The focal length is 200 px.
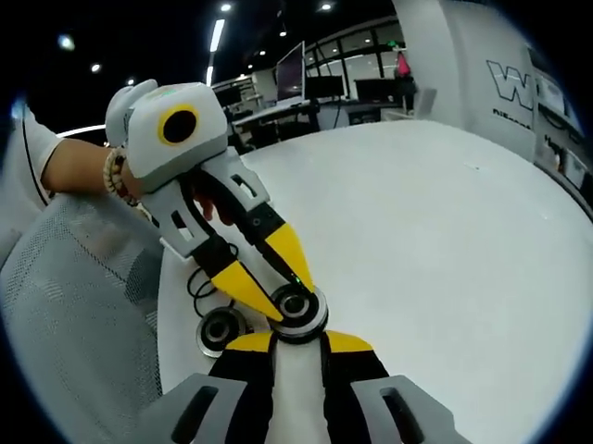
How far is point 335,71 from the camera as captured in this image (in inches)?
118.99

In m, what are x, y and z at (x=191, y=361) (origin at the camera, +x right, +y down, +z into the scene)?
(-0.085, 0.100, 0.114)

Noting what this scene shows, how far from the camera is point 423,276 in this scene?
139mm

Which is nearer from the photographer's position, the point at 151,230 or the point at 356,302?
the point at 356,302

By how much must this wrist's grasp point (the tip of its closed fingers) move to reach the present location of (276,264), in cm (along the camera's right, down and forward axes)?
(-2.0, -4.1, 1.2)

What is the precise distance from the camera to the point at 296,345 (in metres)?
0.119

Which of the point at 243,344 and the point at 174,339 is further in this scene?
the point at 174,339

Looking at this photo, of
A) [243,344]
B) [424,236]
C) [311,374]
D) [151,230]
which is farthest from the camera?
[151,230]

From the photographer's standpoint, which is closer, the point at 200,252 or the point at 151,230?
the point at 200,252

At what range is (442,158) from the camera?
1.055ft

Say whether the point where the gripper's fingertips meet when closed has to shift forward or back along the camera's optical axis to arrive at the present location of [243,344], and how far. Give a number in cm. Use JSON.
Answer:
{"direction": "back", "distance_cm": 4.5}

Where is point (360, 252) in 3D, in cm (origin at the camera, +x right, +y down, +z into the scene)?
(5.7, 1.6, 17.5)

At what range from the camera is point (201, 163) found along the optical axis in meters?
0.126

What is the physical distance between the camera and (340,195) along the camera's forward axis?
10.07 inches

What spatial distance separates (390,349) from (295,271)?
0.277 feet

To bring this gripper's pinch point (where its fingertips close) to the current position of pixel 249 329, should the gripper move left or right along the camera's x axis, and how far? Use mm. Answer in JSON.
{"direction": "left", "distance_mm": 39}

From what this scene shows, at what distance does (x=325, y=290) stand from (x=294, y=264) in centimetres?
4.3

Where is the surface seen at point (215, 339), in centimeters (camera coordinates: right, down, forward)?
(-5.6, 7.0, 11.0)

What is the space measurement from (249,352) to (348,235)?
15.0cm

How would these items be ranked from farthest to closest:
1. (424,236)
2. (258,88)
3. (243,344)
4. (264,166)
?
(258,88) → (264,166) → (424,236) → (243,344)

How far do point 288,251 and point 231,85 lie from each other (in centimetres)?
589.2

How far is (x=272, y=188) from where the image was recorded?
1.016 ft

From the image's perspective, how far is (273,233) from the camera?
0.126 m

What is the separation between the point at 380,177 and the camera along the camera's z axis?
282 mm

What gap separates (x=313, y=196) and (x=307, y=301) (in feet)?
0.563

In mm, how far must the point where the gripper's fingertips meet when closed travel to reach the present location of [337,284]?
44

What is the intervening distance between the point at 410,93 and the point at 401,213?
92.90 inches
